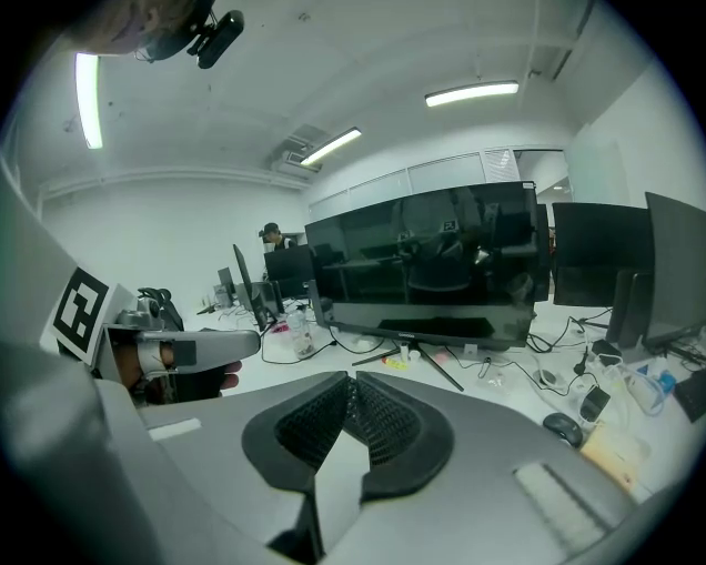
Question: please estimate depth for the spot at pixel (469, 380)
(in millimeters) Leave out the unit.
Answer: 348

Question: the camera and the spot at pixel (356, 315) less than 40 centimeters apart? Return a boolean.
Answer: false

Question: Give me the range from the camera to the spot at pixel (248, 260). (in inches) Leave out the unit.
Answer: 113.5

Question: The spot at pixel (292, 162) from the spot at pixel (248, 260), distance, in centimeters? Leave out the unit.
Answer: 213.7

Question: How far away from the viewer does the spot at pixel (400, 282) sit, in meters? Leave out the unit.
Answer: 0.417

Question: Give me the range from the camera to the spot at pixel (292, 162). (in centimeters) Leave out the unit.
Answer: 286.5

